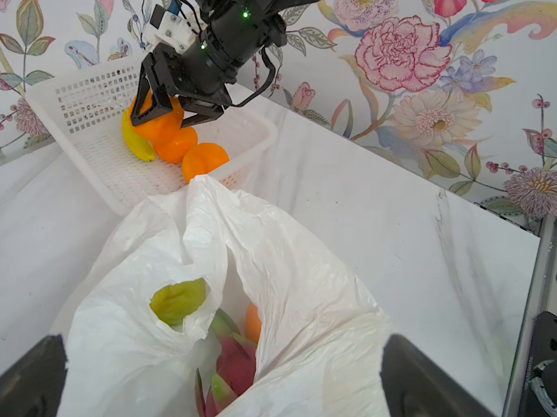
ok so point (82, 397) and point (479, 0), which one is further away from the camera in this shot
Answer in a sentence. I think point (479, 0).
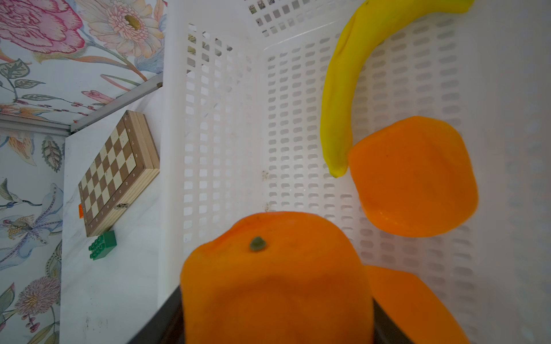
ok so point (451, 144) and point (66, 251), which one is further away from the camera in this shot
Answer in a sentence. I think point (66, 251).
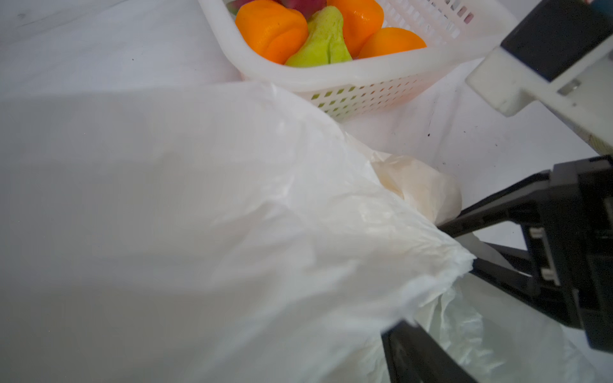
ok so point (399, 314) and point (488, 100), which one is further away from the camera in this shot
Answer in a sentence. I think point (488, 100).
